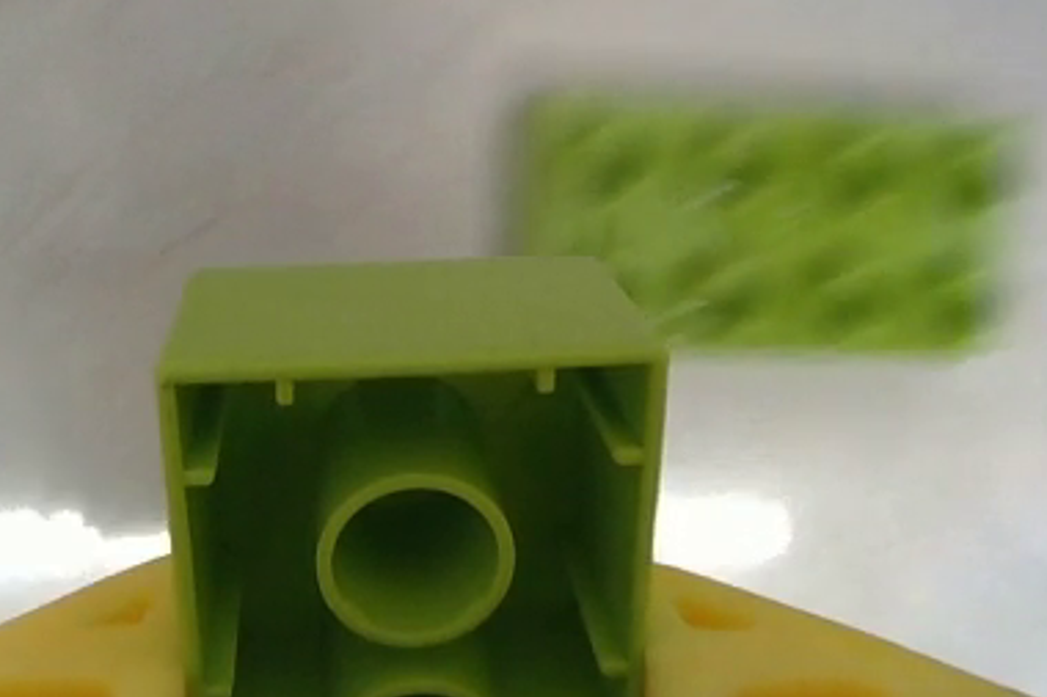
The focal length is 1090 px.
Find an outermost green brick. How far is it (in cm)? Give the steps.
Position in the image: (414, 447)
Opposite edges: (177, 566), (646, 566)
Apparent size = 646 - 177 = 469 px
Physical size ≈ 2.9 cm
Depth = focal length × physical size / apparent size = 1090 × 2.9 / 469 = 6.7 cm
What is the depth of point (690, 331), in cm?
13.2
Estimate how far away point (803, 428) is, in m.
0.149
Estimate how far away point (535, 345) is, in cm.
6.9
